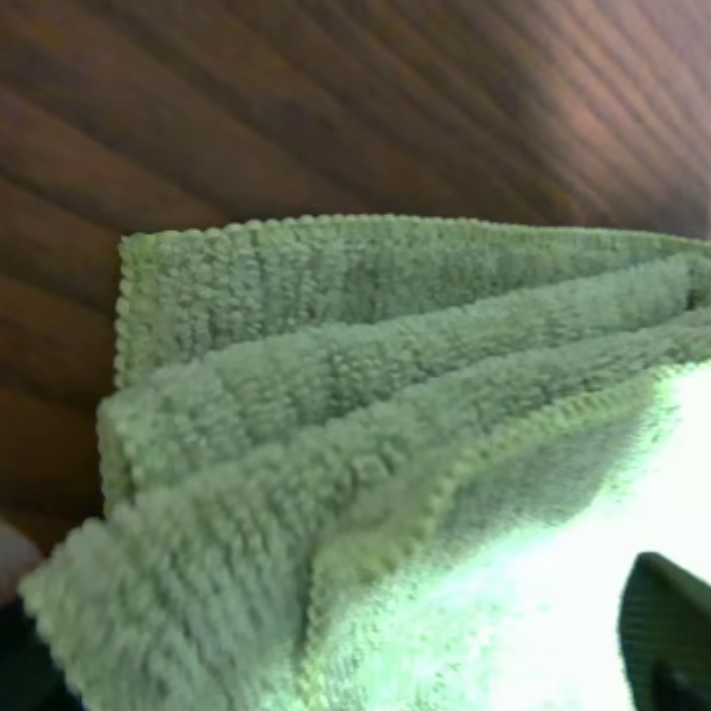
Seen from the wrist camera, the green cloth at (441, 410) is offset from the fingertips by 1 cm to the right.
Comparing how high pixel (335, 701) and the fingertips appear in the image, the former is lower.
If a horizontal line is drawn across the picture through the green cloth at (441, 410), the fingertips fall below it.
